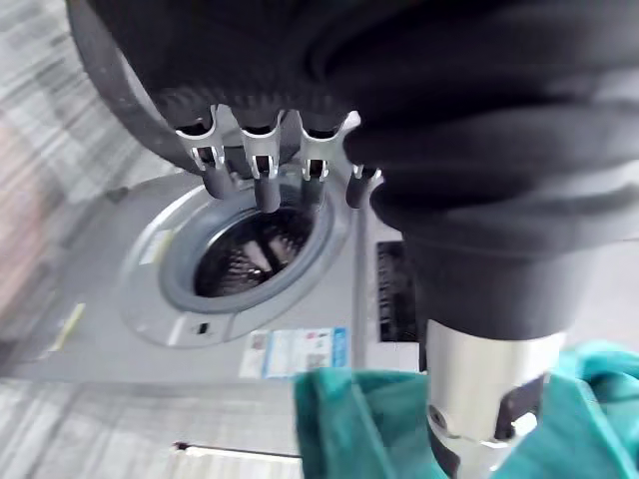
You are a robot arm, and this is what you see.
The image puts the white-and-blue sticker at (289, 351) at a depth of 0.356 metres.
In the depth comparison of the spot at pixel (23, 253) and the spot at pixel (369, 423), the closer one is the spot at pixel (369, 423).
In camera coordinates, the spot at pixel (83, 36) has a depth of 0.498 metres.
